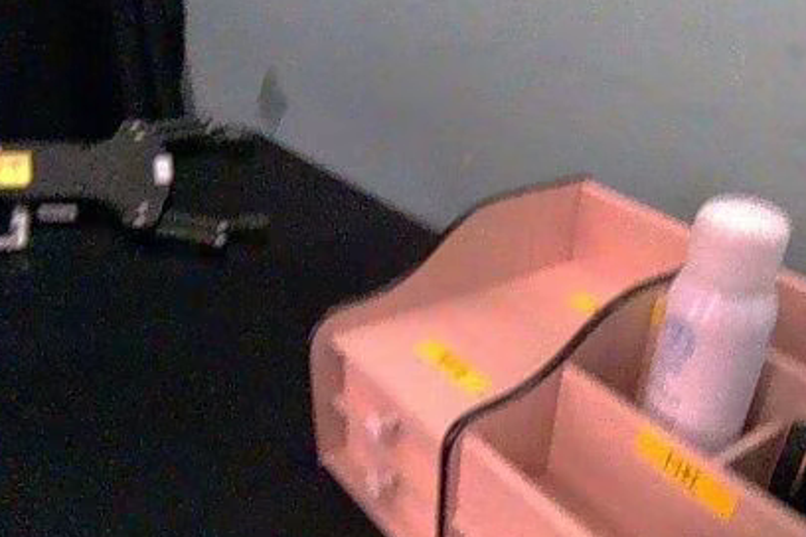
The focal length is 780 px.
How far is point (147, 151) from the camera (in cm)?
44.9
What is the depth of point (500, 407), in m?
0.338
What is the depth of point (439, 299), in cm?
43.9
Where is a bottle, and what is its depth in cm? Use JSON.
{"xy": [722, 299], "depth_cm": 29.5}
